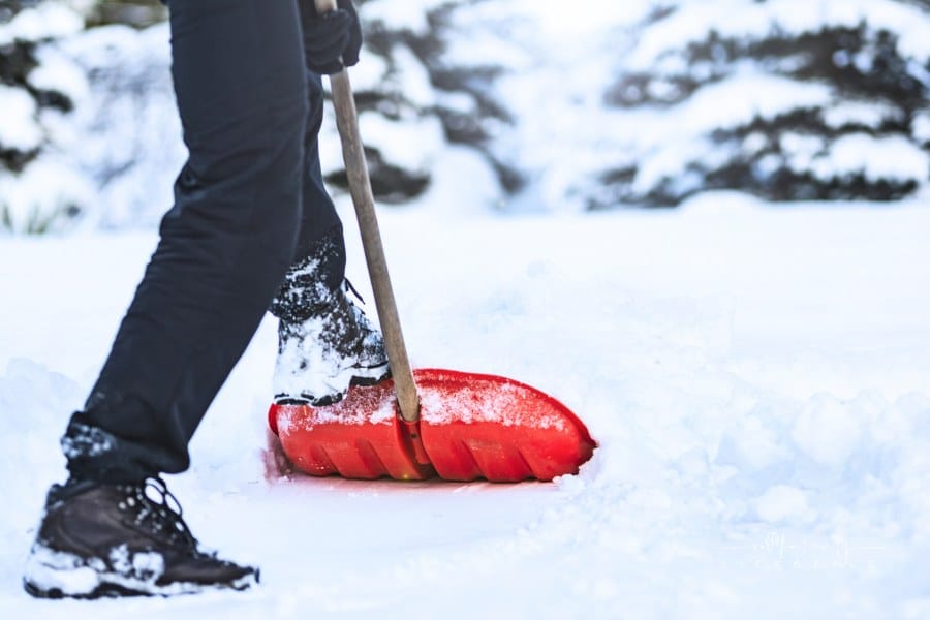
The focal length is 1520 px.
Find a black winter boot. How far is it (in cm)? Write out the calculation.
Location: (122, 547)
Opposite edges: (37, 536), (256, 569)
Apparent span = √((256 − 37)² + (569 − 536)²) = 221 px
True span ≈ 26.8 cm
Depth = focal length × true span ÷ apparent span = 1520 × 26.8 ÷ 221 = 184.3 cm
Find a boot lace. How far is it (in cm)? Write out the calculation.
Location: (158, 512)
Opposite edges: (126, 486), (196, 550)
Apparent span = √((196 − 126)² + (550 − 486)²) = 95 px
True span ≈ 11.8 cm
Depth = focal length × true span ÷ apparent span = 1520 × 11.8 ÷ 95 = 188.8 cm
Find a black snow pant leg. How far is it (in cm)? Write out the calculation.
Location: (314, 229)
Opposite edges: (306, 318), (318, 76)
Apparent span = √((318 − 306)² + (318 − 76)²) = 242 px
True span ≈ 37.3 cm
Depth = focal length × true span ÷ apparent span = 1520 × 37.3 ÷ 242 = 234.3 cm
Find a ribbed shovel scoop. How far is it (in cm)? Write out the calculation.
Location: (439, 434)
Opposite edges: (275, 431), (588, 434)
Apparent span = √((588 − 275)² + (434 − 431)²) = 313 px
True span ≈ 48.8 cm
Depth = focal length × true span ÷ apparent span = 1520 × 48.8 ÷ 313 = 237.0 cm
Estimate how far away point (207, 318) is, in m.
1.843
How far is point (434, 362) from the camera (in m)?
2.445
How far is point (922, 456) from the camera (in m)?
2.018
